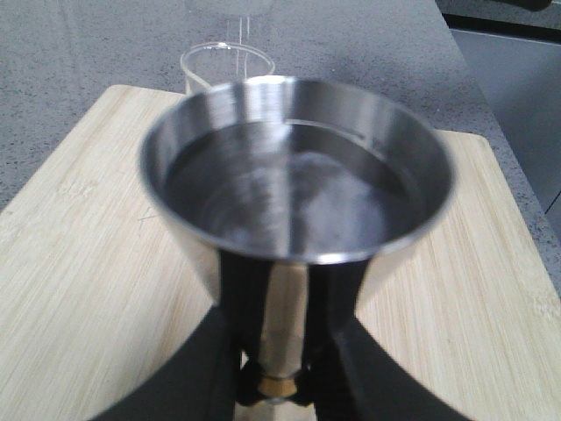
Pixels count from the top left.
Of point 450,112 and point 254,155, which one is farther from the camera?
point 450,112
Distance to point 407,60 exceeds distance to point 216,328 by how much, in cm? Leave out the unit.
37.5
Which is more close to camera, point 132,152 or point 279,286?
point 279,286
